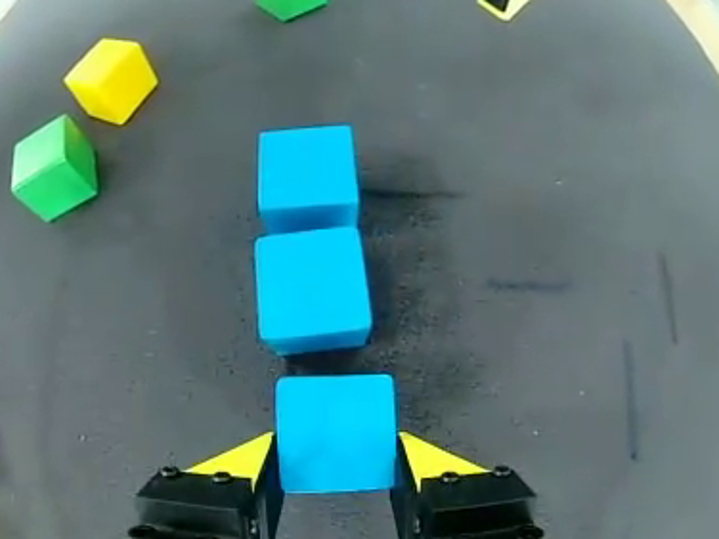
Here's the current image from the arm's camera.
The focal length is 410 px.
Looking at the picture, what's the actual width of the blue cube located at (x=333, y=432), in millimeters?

I'd put it at 30 millimeters.

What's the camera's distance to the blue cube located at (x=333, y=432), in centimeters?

I'd estimate 9.5 centimeters.

